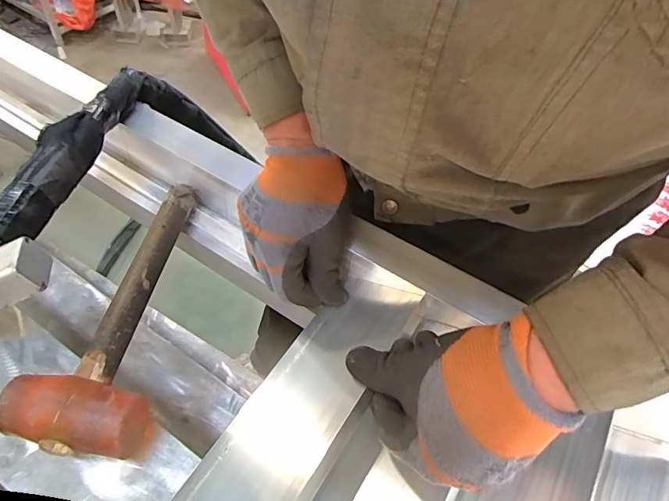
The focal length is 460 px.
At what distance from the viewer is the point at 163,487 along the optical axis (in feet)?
1.09

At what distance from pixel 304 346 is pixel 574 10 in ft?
0.96

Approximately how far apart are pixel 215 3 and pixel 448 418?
34.2cm

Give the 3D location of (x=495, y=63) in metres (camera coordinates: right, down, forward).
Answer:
(0.070, -0.083, 0.210)

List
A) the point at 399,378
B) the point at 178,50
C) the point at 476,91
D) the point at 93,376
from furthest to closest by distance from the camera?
the point at 178,50
the point at 93,376
the point at 399,378
the point at 476,91

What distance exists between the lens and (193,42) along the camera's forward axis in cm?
226.2

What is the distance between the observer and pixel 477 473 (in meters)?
0.27

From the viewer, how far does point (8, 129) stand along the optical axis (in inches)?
23.75

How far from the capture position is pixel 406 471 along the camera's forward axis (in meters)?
0.32

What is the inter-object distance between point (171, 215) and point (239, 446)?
23.8 cm

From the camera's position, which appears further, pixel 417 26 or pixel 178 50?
pixel 178 50

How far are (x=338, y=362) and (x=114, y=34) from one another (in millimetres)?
2504

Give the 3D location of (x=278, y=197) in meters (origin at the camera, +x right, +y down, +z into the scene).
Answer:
(-0.047, -0.043, 0.371)

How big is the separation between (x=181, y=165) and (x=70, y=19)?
7.659ft

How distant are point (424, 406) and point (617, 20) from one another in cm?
21.2

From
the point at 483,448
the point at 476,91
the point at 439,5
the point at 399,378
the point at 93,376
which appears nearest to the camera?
the point at 439,5

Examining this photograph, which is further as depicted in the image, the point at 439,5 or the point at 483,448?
the point at 483,448

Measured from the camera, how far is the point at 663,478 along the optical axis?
34.1 centimetres

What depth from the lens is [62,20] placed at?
2194 mm

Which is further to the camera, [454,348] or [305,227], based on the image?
[305,227]

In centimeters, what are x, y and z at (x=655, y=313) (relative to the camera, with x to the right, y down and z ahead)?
(15.3, 3.0, 23.5)

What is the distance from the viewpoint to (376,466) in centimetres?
32.6

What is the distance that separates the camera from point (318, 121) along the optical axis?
255 millimetres
